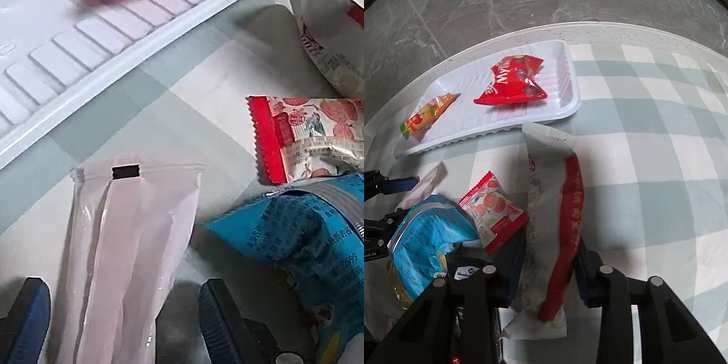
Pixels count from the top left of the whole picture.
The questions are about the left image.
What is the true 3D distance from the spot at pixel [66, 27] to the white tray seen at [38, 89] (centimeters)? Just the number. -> 4.2
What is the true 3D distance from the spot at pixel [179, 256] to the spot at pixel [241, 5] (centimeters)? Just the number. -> 15.2
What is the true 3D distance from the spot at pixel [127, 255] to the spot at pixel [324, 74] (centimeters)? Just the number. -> 14.0
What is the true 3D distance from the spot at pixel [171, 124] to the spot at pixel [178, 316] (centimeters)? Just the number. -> 7.6
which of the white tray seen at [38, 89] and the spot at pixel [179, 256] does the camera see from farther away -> white tray seen at [38, 89]
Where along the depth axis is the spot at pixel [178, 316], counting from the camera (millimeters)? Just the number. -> 122
